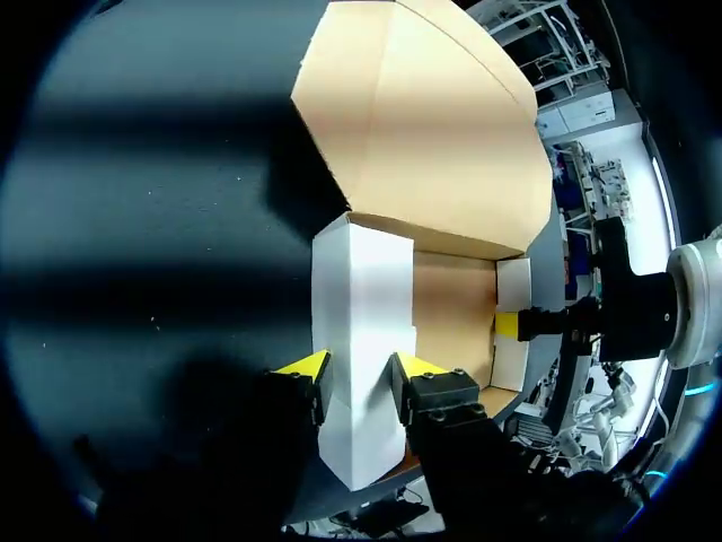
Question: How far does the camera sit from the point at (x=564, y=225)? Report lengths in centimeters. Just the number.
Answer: 269.8

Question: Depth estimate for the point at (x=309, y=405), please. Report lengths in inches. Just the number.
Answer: 2.7

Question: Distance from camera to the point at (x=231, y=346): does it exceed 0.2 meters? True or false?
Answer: false

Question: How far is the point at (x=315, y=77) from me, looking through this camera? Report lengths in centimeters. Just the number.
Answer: 6.8

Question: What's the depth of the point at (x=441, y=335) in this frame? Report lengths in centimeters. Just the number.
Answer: 17.0

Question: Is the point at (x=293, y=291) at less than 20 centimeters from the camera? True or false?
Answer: true

